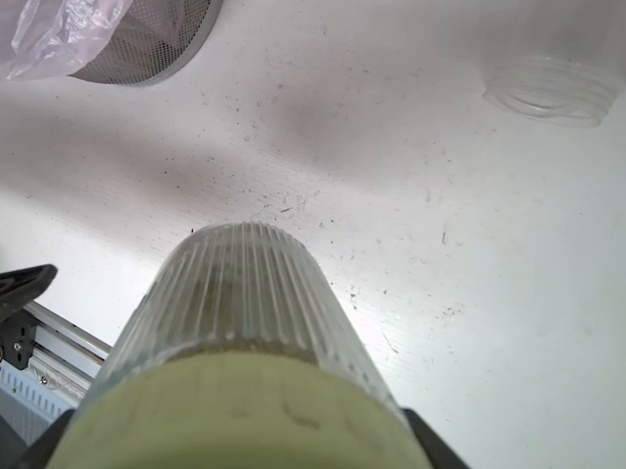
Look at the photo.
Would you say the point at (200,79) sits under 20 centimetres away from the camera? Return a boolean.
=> false
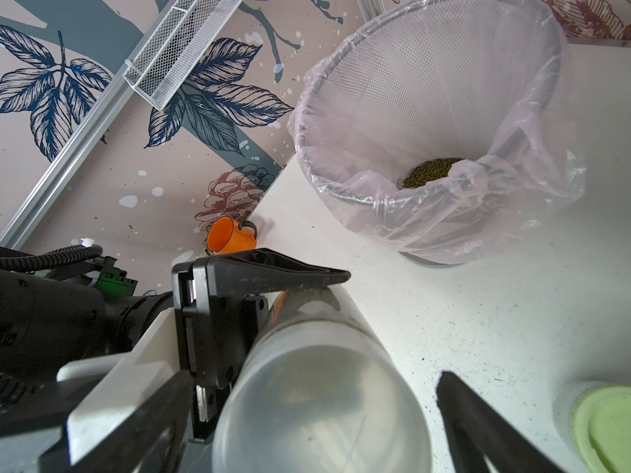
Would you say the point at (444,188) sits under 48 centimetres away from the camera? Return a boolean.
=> true
